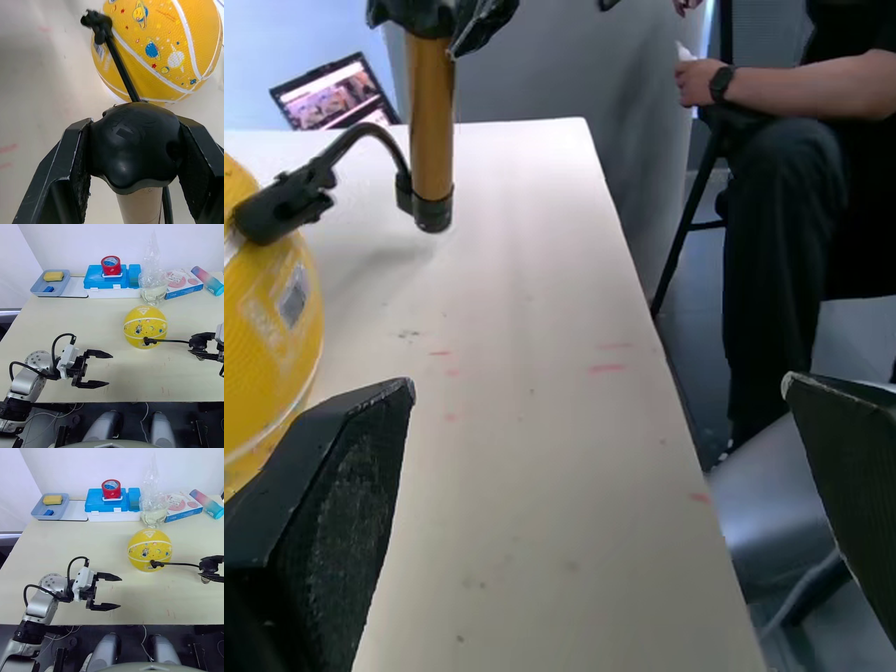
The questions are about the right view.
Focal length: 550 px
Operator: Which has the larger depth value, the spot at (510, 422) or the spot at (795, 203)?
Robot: spot at (795, 203)
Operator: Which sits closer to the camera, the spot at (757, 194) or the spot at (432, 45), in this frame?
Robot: spot at (432, 45)
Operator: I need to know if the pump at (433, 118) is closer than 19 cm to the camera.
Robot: No.
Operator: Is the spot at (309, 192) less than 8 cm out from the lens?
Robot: No.
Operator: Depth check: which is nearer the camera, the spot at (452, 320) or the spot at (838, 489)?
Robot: spot at (838, 489)
